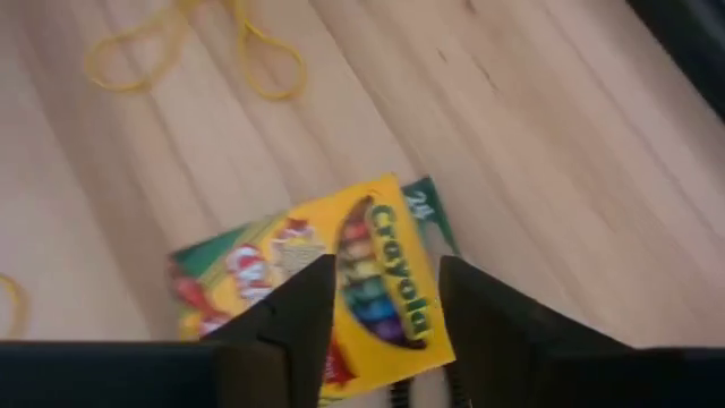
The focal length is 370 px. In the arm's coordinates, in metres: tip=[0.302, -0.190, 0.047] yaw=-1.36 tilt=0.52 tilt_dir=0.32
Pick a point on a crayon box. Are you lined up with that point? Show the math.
Crayon box: pixel (354, 290)
Where the gripper would land: (393, 267)
Gap right in the image: about -0.014 m
Gap up in the image: about -0.008 m
Image right, in the arm's axes = (cos(yaw), sin(yaw)) = (cos(-1.36), sin(-1.36)) = (0.209, -0.978)
Image up, in the arm's axes = (-sin(yaw), cos(yaw)) = (0.978, 0.209)
Move = gap right * image right + gap up * image up = -0.014 * (0.209, -0.978) + (-0.008) * (0.978, 0.209) = (-0.011, 0.012) m
Goal = tip + move = (0.302, -0.190) + (-0.011, 0.012) = (0.291, -0.178) m
Length of the move = sqrt((-0.011)^2 + 0.012^2) = 0.016 m
Lined up (within 0.02 m)? 0.016 < 0.02, so yes
